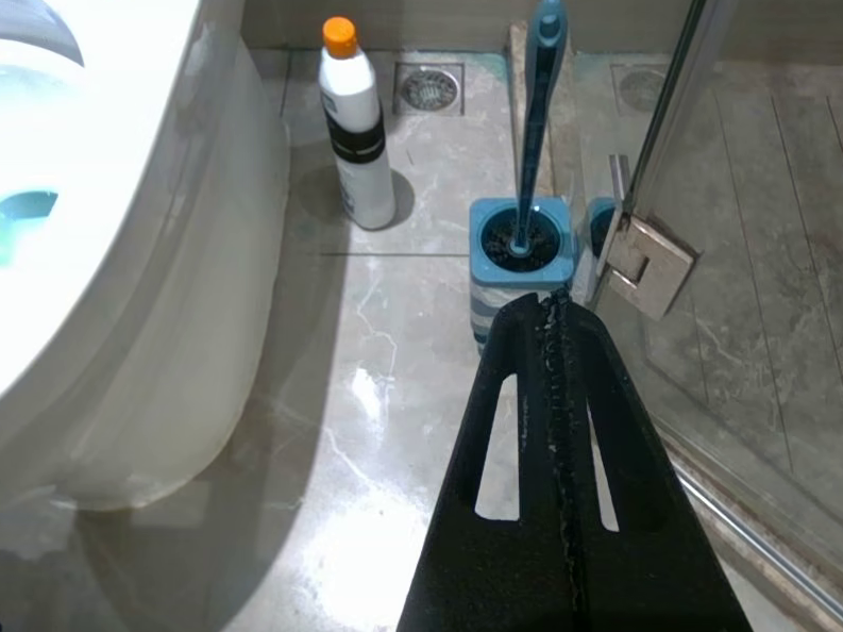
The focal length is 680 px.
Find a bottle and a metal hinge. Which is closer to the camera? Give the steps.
Bottle: pixel (350, 97), depth ≈ 66.3 cm
Metal hinge: pixel (647, 262), depth ≈ 48.6 cm
Comparison: 48.6 < 66.3
Closer to the camera: metal hinge
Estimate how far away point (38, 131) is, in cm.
56.5
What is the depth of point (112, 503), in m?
0.660
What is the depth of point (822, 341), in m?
0.443
